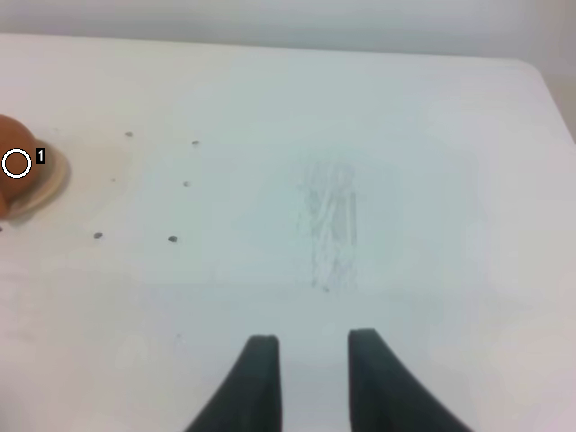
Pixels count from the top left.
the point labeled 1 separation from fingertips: 43.2 centimeters
